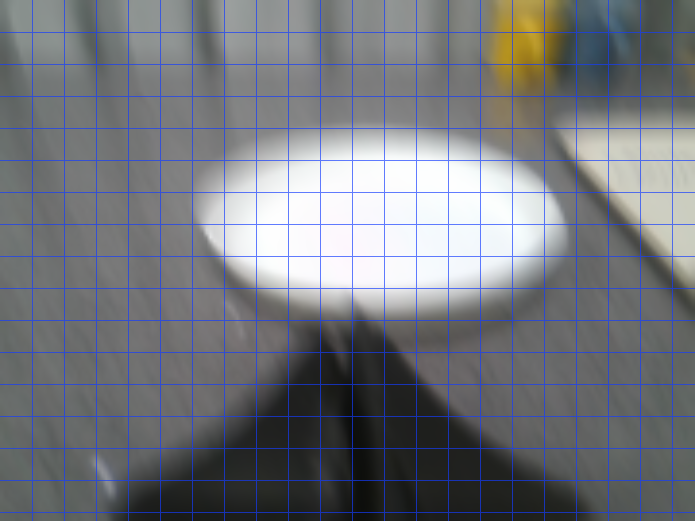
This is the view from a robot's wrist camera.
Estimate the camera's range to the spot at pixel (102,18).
26.3 inches
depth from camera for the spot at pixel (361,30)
26.1 inches
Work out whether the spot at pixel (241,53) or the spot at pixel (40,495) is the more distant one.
The spot at pixel (241,53)
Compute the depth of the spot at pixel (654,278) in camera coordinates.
9.8 inches
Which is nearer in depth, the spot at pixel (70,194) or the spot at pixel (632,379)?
The spot at pixel (632,379)
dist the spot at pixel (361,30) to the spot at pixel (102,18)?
12.7 inches
